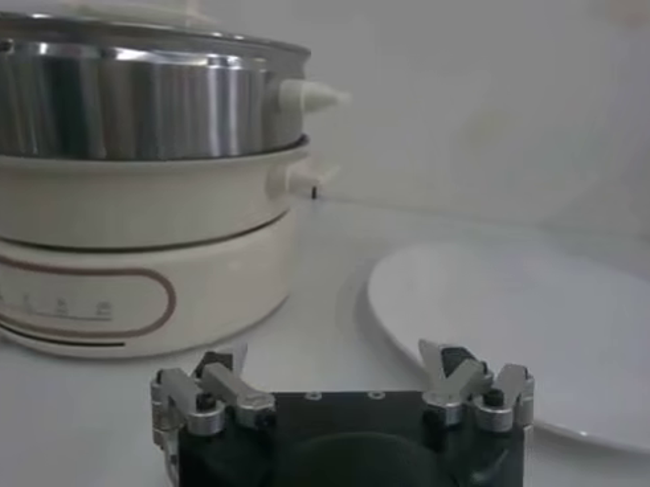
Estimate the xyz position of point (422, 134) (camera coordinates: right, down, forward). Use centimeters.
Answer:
(15.1, -16.8, 68.1)

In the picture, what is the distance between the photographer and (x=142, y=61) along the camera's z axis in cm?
24.0

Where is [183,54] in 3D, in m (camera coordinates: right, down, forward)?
(-0.081, -0.108, 0.249)

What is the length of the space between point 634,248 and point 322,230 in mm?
444

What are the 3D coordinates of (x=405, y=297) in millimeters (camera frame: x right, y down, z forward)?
(77, 51, 422)

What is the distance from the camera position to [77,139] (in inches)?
9.55

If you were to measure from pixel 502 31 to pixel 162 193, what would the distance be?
0.555 meters

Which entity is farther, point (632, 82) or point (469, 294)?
point (632, 82)

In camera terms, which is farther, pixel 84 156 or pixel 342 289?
pixel 342 289

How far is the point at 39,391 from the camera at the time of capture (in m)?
0.285

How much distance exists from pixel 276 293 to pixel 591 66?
54.9 centimetres

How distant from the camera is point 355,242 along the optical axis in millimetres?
568

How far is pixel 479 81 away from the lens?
640mm

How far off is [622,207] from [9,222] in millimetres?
757

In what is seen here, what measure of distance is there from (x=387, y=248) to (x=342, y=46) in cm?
31.9

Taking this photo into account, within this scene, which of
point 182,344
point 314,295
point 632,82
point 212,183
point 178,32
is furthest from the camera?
point 632,82

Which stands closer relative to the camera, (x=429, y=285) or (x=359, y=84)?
(x=429, y=285)

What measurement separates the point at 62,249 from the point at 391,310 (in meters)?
0.257

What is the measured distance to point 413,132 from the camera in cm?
68.3

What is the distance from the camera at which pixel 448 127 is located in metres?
0.671

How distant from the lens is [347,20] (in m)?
0.644

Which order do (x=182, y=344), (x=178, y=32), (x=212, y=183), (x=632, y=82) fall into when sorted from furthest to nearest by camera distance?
(x=632, y=82)
(x=182, y=344)
(x=212, y=183)
(x=178, y=32)

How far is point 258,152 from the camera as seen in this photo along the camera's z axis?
300 mm
